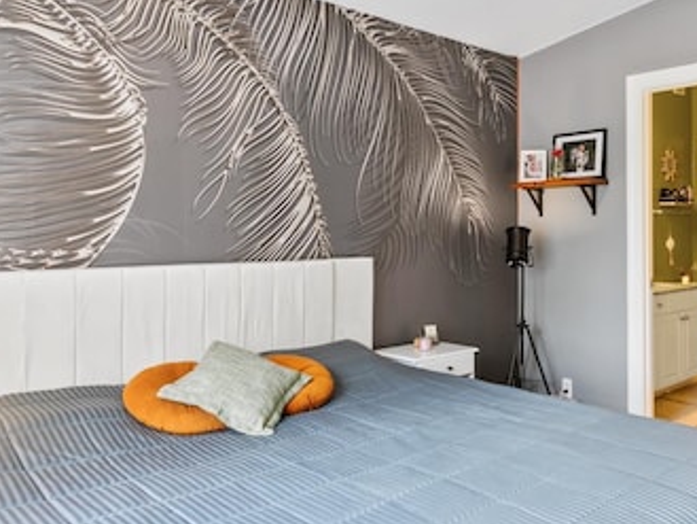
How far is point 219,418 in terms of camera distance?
2.26m

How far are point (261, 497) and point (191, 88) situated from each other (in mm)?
1968

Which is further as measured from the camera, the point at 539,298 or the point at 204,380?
the point at 539,298

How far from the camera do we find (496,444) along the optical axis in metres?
1.92

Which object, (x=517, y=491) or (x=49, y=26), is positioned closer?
(x=517, y=491)

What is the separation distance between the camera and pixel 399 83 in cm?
374

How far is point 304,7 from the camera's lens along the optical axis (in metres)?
3.37

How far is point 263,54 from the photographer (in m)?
3.24

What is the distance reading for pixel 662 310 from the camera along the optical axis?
457 cm

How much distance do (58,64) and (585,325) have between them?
3147 millimetres

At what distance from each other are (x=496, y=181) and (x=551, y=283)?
772mm

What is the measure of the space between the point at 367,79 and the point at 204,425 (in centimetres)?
212

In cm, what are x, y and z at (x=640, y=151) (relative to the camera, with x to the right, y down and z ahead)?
(174, -65, 369)

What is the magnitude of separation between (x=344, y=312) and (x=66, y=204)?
1.37 meters

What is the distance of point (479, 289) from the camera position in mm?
4196

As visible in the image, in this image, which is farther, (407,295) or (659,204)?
(659,204)

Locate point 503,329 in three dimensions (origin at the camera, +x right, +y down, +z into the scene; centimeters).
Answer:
(105, 45, 433)

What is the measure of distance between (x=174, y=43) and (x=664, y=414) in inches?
146

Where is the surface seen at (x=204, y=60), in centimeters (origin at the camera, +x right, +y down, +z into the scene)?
(-62, -90, 306)

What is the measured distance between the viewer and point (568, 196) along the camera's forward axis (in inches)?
162

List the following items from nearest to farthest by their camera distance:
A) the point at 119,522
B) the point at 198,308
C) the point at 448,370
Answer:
the point at 119,522, the point at 198,308, the point at 448,370

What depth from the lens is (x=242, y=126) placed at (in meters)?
3.18

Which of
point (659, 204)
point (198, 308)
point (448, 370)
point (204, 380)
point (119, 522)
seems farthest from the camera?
point (659, 204)
